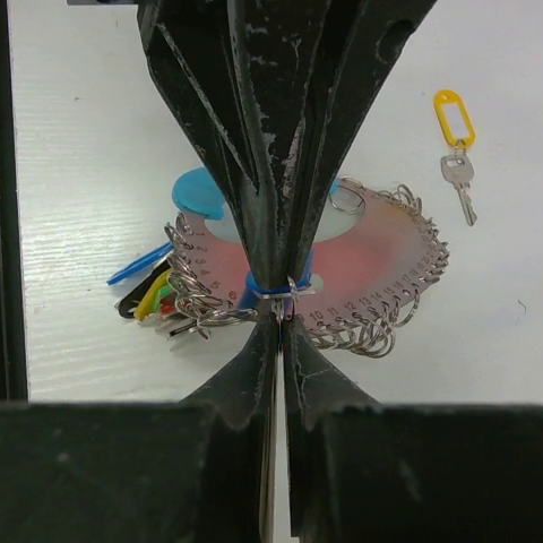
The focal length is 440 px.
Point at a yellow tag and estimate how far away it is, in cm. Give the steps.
Position in the image: (457, 127)
Endpoints: (443, 89), (465, 149)
Apparent span = √((465 − 443)² + (149 − 89)²) = 64 px
Physical span ≈ 4.9 cm
Depth = focal length × physical span / apparent span = 440 × 4.9 / 64 = 33.7 cm
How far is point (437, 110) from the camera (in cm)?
32.0
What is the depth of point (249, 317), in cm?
15.8
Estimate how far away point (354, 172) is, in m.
0.290
